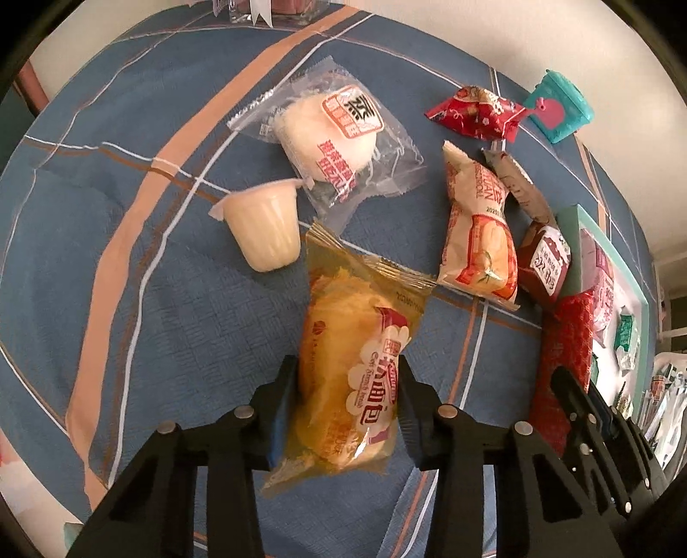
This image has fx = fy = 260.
- Hey, which is nearer the camera, pixel <388, 305> or pixel <393, 461>? Return JSON.
- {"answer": "pixel <388, 305>"}
- camera to pixel <128, 286> distance pls
Report lengths in centimeters. A rough figure will do. Return JSON.
- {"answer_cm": 12}
- Work out how far pixel <246, 322> is from the camera's viewpoint. Report lengths in centimeters. A rough figure will do. Return JSON.
- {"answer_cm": 13}
- Give an estimate of the distance between pixel <128, 286> and pixel <220, 93>. Report lengths in centimeters. A rough figure will do. Return JSON.
- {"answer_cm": 16}
- Can you tell how far pixel <354, 115> is from the camera in centimeters? A rough figure will do. Return JSON.
- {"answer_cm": 11}
- ok so pixel <241, 193> and pixel <220, 93>, which one is further away from the camera in this shot
Return JSON.
- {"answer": "pixel <220, 93>"}
